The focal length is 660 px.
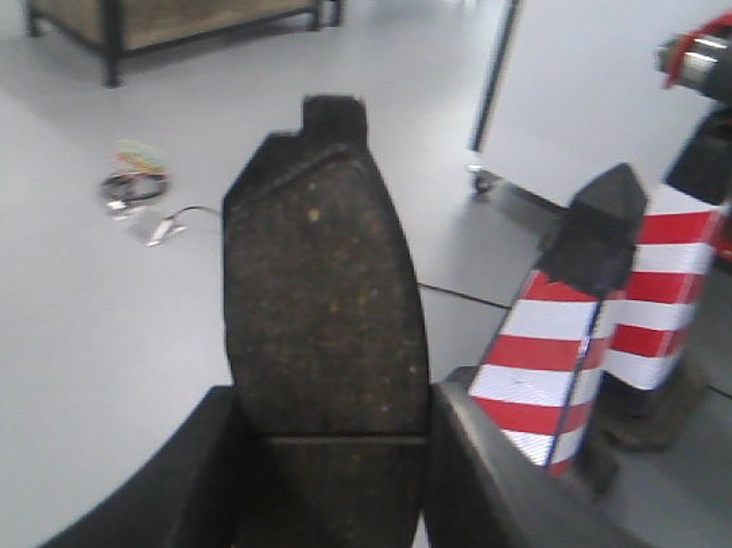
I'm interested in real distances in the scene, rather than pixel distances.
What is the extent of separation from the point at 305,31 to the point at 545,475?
3.295m

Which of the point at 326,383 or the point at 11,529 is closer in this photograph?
the point at 326,383

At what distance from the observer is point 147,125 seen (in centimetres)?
228.9

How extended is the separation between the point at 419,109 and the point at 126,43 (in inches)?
44.93

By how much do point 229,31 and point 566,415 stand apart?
2.302 m

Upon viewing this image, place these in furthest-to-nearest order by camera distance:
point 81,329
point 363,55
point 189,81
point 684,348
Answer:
1. point 363,55
2. point 189,81
3. point 684,348
4. point 81,329

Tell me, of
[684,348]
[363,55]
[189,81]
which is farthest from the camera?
[363,55]

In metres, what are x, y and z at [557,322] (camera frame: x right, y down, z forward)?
(0.292, 0.074, 1.037)

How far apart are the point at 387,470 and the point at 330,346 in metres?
0.026

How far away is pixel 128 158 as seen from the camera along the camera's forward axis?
6.736 ft

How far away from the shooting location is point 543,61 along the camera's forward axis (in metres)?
1.787

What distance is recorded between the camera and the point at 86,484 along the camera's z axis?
1.213m

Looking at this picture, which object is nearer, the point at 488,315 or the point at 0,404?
the point at 0,404

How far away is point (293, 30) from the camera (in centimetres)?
315.6

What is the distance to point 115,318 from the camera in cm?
154.7

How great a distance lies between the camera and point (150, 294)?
5.322ft

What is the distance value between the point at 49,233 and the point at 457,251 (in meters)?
1.129

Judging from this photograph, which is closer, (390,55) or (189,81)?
(189,81)

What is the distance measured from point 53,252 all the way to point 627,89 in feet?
4.976

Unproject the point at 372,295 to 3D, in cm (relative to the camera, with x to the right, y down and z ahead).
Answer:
(0.1, 0.4, 12.3)

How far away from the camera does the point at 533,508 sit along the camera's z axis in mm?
88

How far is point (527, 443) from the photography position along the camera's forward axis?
1151 millimetres

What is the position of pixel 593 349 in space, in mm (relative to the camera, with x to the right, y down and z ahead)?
(356, 118, 1065)
